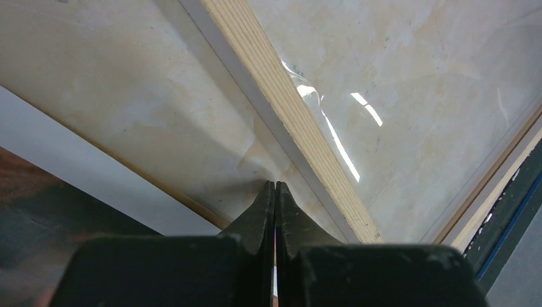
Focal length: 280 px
Which is nearer in depth, pixel (466, 77) or pixel (252, 18)? Tell me briefly.
Looks like pixel (252, 18).
What depth would a depth sensor at the camera report for pixel (379, 66)? Tell me briefly.
About 6.7 inches from the camera.
Pixel (338, 26) vs pixel (121, 31): is the first one farther from the camera?
Yes.
